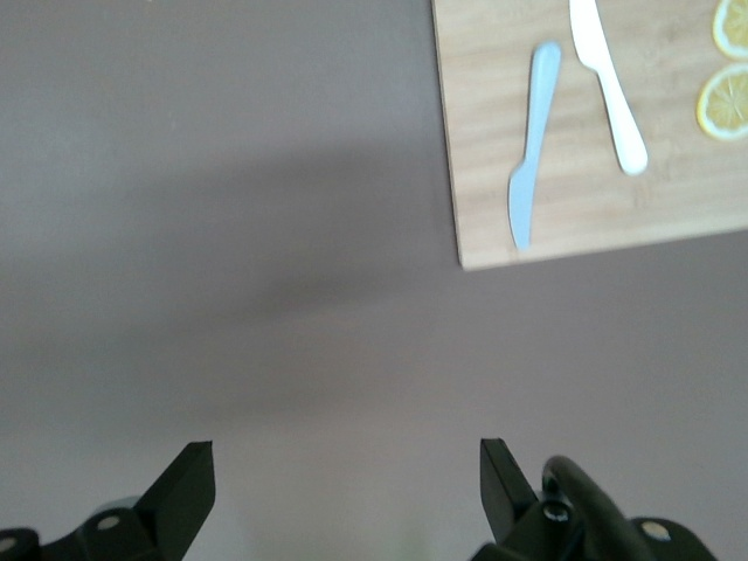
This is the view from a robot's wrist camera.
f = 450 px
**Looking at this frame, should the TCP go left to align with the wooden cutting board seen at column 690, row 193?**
no

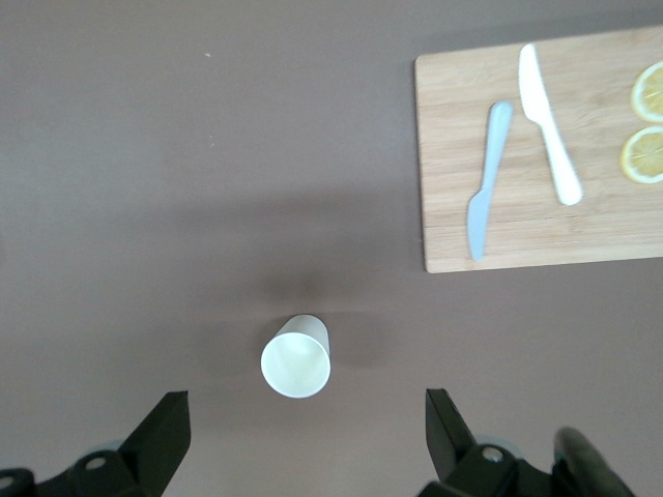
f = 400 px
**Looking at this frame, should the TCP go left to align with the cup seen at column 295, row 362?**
yes

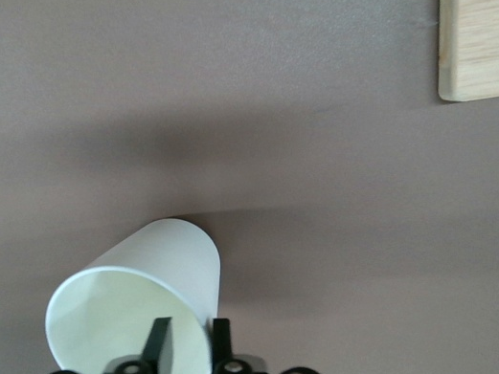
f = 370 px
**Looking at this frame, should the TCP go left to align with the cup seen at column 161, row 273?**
yes

